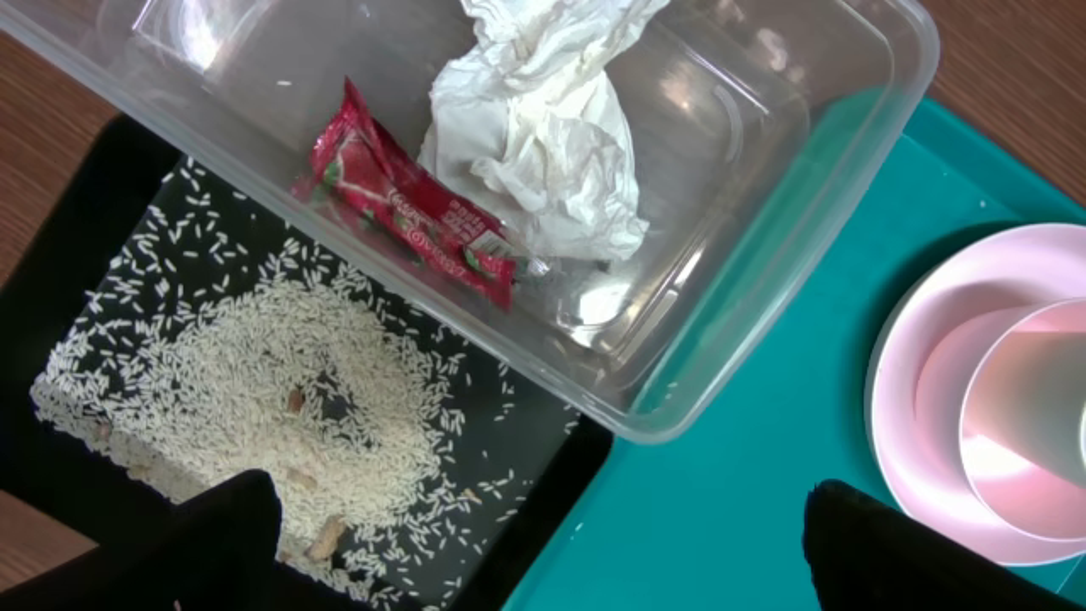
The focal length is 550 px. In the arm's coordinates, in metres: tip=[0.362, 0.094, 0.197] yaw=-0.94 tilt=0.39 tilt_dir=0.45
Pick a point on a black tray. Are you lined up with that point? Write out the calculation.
Black tray: pixel (65, 481)
Going straight down, the gripper lands at: (521, 379)
Offset right in the picture ≈ -0.235 m
Offset up in the picture ≈ -0.073 m
Picture right, in the arm's axes = (cos(yaw), sin(yaw)) = (cos(-0.94), sin(-0.94)) = (0.590, -0.808)
Picture up, in the arm's axes = (-sin(yaw), cos(yaw)) = (0.808, 0.590)
Move = offset right * picture right + offset up * picture up = -0.235 * (0.590, -0.808) + (-0.073) * (0.808, 0.590) = (-0.198, 0.147) m
Goal = tip + move = (0.362, 0.094) + (-0.198, 0.147) = (0.164, 0.241) m
Length of the move = sqrt((-0.198)^2 + 0.147^2) = 0.247 m
Lined up (within 0.02 m)? 0.247 >= 0.02, so no
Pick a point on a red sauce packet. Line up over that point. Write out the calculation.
Red sauce packet: pixel (363, 167)
Going straight down, the gripper lands at: (521, 379)
Offset right in the picture ≈ -0.072 m
Offset up in the picture ≈ 0.086 m
Picture right, in the arm's axes = (cos(yaw), sin(yaw)) = (cos(-0.94), sin(-0.94)) = (0.590, -0.808)
Picture up, in the arm's axes = (-sin(yaw), cos(yaw)) = (0.808, 0.590)
Move = offset right * picture right + offset up * picture up = -0.072 * (0.590, -0.808) + 0.086 * (0.808, 0.590) = (0.027, 0.109) m
Goal = tip + move = (0.362, 0.094) + (0.027, 0.109) = (0.389, 0.203) m
Length of the move = sqrt(0.027^2 + 0.109^2) = 0.112 m
Lined up before the move (within 0.02 m)? 0.112 >= 0.02, so no
